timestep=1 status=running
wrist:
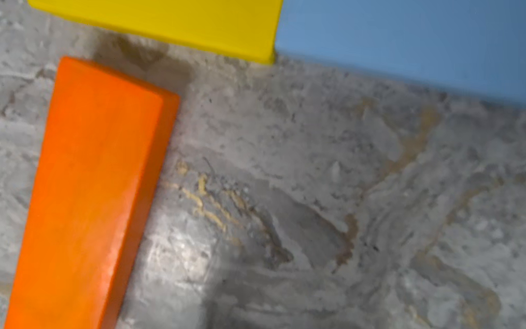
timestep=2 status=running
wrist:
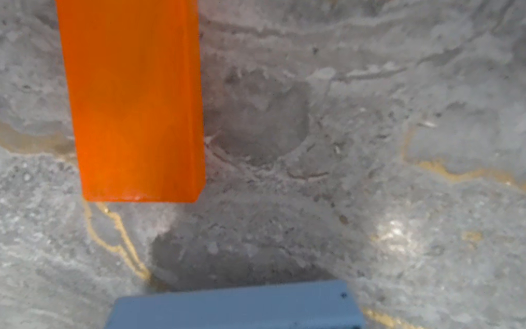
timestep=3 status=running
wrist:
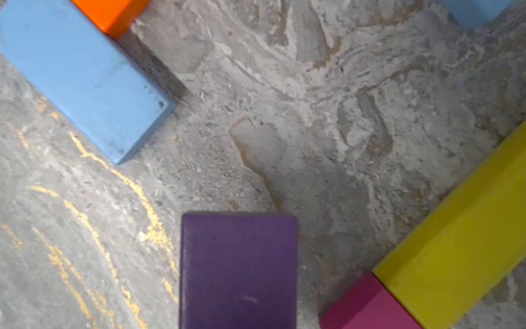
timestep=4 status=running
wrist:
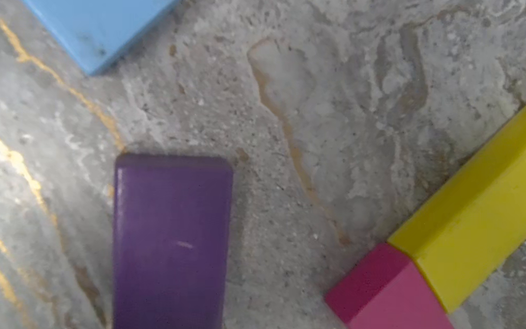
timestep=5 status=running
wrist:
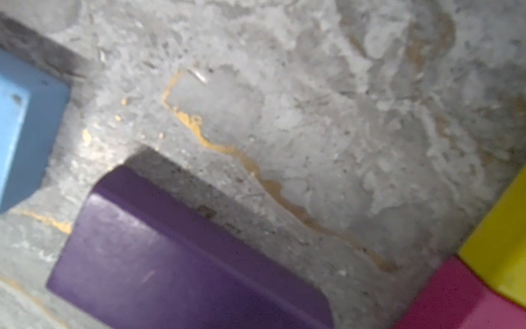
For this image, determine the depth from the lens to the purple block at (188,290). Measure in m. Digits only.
0.075
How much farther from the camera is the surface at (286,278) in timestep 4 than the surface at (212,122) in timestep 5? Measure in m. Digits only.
0.037
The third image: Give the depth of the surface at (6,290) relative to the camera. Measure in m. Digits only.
0.135
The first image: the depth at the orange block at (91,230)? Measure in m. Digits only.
0.089
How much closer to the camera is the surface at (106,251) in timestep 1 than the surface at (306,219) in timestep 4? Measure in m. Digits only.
0.026
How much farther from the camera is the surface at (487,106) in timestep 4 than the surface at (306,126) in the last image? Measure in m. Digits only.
0.050
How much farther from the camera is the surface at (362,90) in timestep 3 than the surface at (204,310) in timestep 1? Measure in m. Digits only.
0.032
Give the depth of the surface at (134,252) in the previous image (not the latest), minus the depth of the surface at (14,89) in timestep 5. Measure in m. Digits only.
0.022
